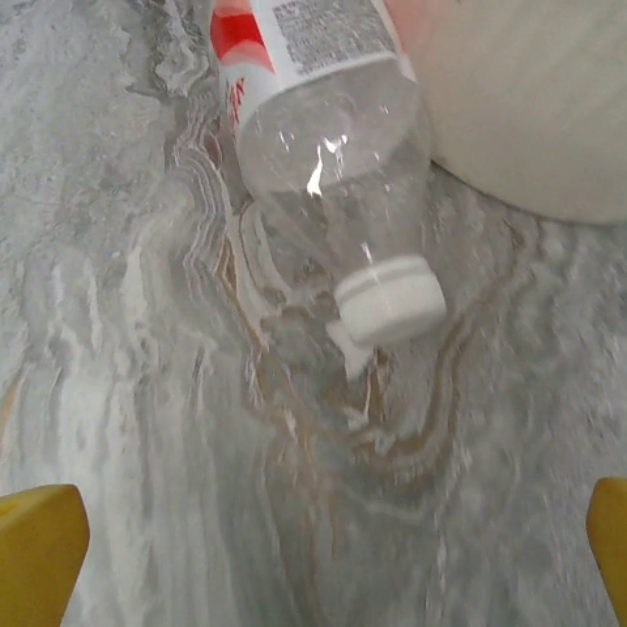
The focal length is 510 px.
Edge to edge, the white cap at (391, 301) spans 31 millimeters.
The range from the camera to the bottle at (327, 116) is 153 millimeters.
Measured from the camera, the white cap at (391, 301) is 144 millimeters away.
